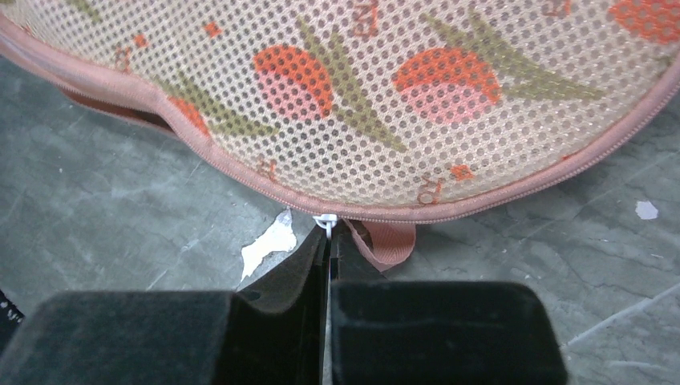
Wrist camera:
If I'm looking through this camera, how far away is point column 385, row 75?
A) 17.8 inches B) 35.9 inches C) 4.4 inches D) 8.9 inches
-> C) 4.4 inches
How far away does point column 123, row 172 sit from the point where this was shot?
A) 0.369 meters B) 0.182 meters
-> B) 0.182 meters
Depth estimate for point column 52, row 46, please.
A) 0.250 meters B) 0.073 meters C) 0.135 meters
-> C) 0.135 meters
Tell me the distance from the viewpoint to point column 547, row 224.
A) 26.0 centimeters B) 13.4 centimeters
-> B) 13.4 centimeters
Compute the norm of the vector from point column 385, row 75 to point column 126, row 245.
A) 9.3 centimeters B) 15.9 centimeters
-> B) 15.9 centimeters
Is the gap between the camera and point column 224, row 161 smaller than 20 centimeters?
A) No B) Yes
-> B) Yes
